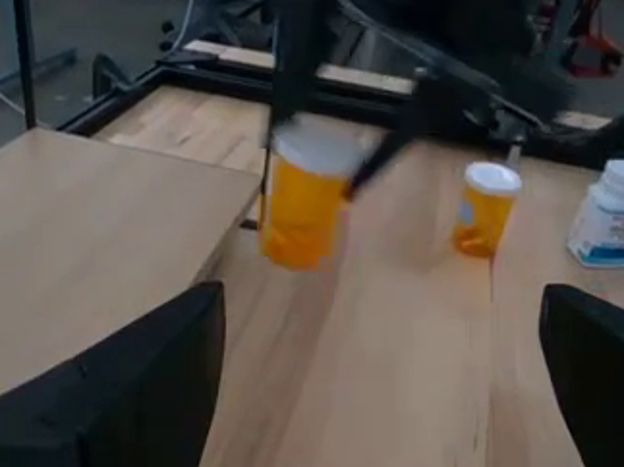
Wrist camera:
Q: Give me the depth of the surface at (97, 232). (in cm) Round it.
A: Its depth is about 40 cm.
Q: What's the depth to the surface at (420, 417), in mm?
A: Somewhere near 362 mm.
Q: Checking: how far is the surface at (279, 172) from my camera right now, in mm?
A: Approximately 312 mm.
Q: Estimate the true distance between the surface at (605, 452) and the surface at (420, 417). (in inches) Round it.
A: It's about 11 in.
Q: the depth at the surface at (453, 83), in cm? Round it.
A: Roughly 27 cm from the viewpoint.
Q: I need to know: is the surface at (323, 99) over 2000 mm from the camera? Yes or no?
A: No
